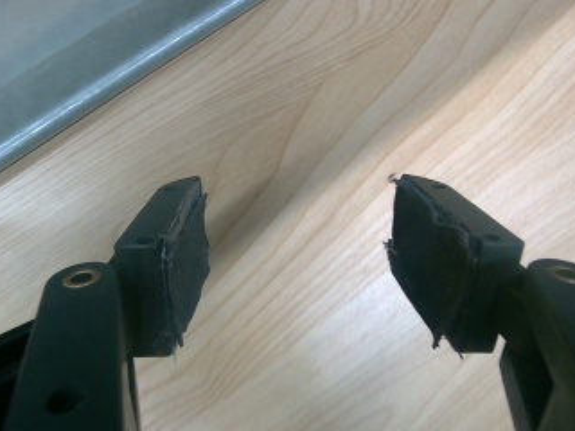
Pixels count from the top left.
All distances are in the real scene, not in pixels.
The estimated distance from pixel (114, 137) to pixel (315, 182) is 9.0 centimetres.
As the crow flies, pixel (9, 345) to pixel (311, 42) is 16.4 centimetres.
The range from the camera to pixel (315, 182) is 17.4 centimetres.
